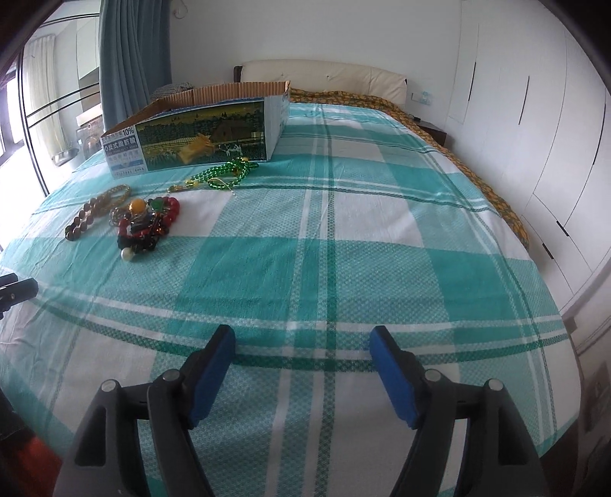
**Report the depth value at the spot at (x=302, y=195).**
Approximately 21.7 centimeters.

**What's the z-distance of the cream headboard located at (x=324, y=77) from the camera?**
About 169.1 centimeters.

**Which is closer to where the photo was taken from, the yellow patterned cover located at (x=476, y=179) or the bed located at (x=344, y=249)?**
The bed, by the look of it.

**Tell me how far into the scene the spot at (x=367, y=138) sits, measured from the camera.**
That's 36.0 centimeters.

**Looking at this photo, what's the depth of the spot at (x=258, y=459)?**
Close to 7.7 centimeters.

